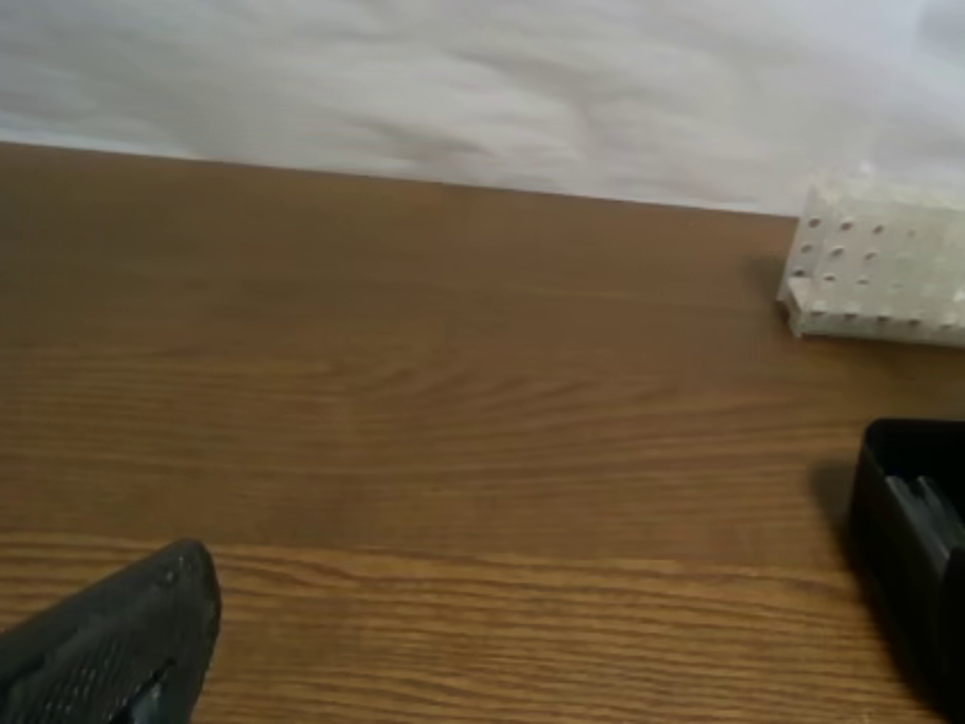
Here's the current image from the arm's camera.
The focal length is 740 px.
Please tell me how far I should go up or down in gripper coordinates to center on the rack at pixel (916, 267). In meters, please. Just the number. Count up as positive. -0.104
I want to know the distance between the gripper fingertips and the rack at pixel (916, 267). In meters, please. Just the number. 0.431
